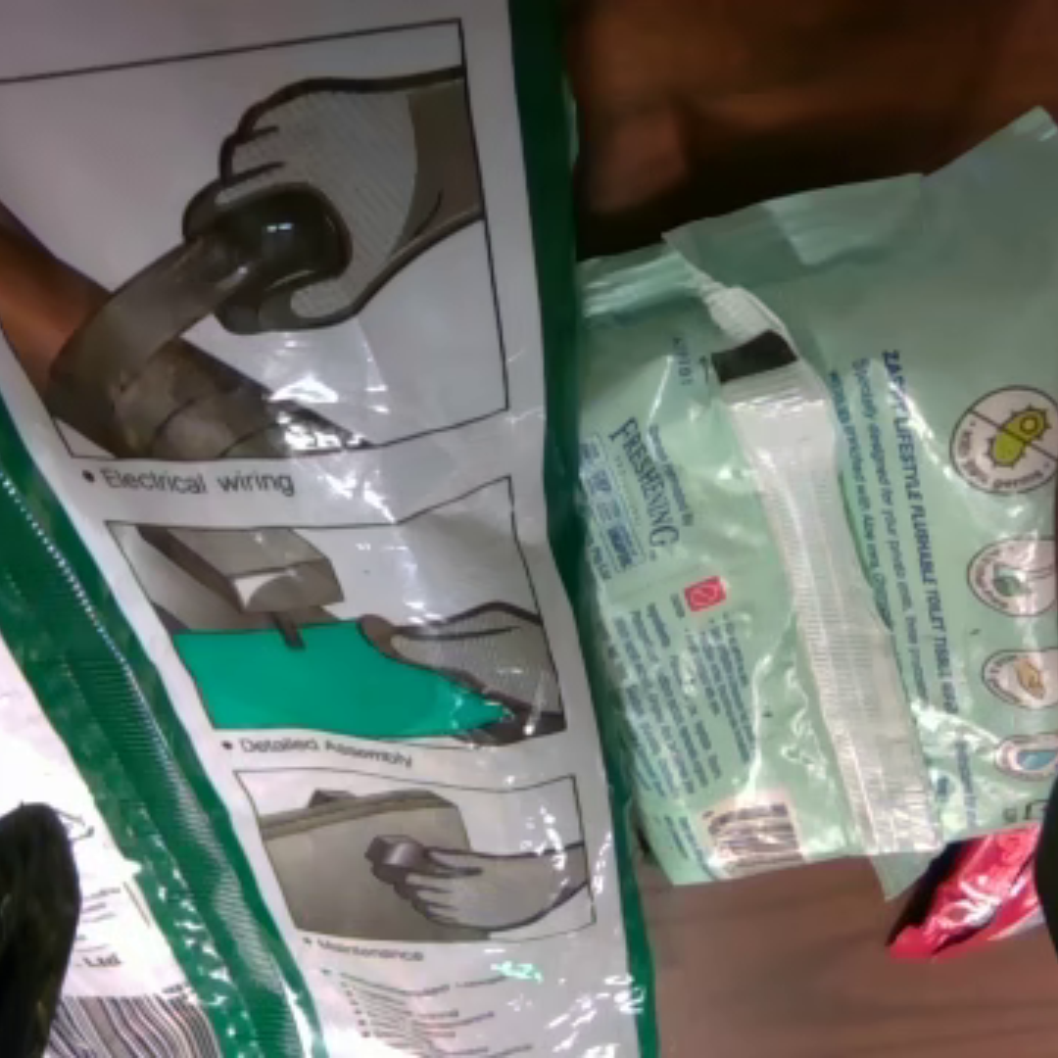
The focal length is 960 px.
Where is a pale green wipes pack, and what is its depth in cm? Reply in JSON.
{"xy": [891, 277], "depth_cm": 10.8}
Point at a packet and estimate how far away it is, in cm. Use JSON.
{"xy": [77, 527], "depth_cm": 11.5}
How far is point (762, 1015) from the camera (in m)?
0.235
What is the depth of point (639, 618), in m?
0.134
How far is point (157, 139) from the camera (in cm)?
8.6
